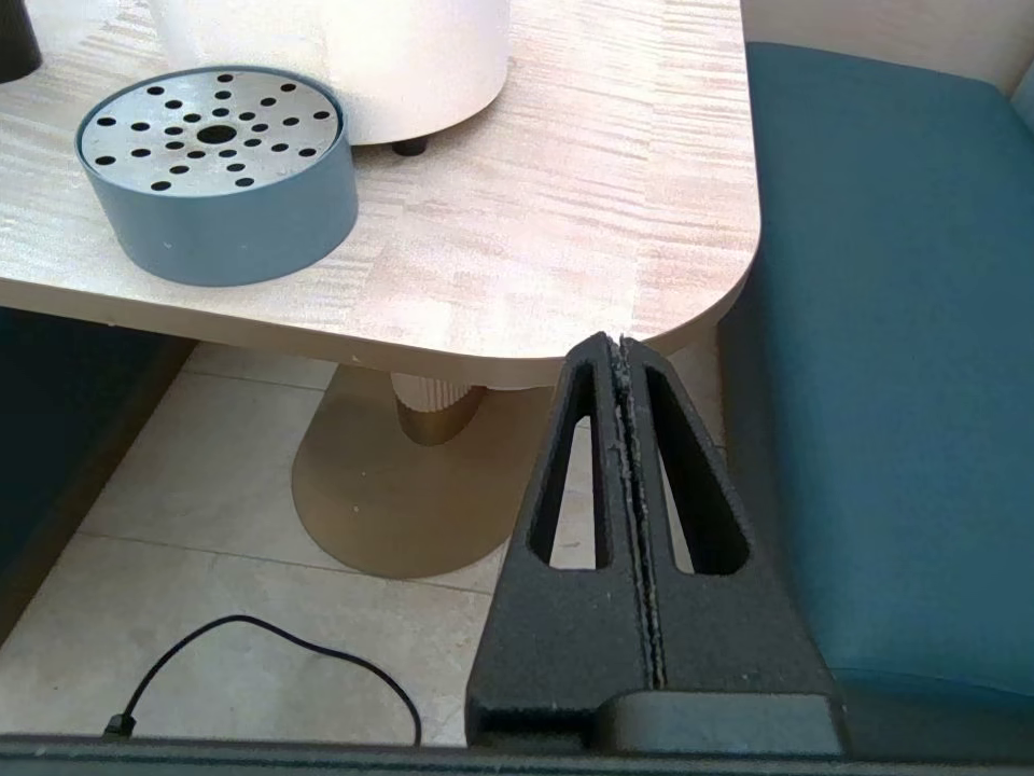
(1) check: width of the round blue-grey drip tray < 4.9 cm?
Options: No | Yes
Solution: No
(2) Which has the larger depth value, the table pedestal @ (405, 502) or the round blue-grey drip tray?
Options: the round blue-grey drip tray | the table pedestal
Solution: the table pedestal
